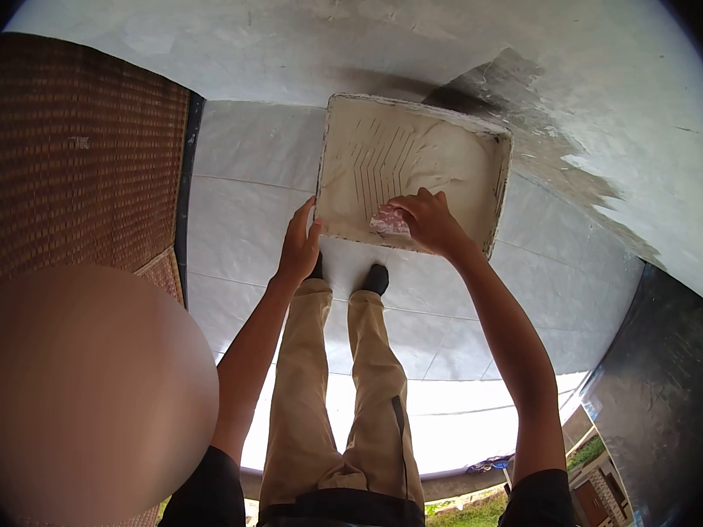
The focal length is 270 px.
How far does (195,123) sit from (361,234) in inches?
33.55

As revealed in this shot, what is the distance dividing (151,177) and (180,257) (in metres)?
0.425

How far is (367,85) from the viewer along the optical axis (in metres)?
0.550

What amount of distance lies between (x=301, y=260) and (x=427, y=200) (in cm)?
22.4

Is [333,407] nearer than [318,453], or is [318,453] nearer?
[318,453]

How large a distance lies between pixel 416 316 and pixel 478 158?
0.803m

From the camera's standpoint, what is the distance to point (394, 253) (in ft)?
3.442

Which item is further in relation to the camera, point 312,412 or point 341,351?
point 341,351

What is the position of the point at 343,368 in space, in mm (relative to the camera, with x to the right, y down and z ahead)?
(-35, 509, 1240)

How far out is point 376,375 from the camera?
27.70 inches

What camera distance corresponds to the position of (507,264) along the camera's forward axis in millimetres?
1111

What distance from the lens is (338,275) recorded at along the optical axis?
105.4 cm

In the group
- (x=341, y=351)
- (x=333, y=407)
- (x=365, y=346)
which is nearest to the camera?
(x=365, y=346)

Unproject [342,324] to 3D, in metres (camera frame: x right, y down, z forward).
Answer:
(-0.038, 0.258, 1.125)

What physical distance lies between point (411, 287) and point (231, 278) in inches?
29.40

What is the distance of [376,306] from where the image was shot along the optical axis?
39.56 inches

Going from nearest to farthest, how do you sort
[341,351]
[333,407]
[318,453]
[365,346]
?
[318,453]
[365,346]
[341,351]
[333,407]

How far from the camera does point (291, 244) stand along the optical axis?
1.504 ft

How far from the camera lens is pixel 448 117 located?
43.3cm

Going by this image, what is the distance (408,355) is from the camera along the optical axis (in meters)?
1.215

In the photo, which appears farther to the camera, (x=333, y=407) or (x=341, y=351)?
(x=333, y=407)

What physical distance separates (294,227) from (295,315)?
1.567ft

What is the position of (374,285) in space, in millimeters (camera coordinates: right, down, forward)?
(92, 89, 1074)
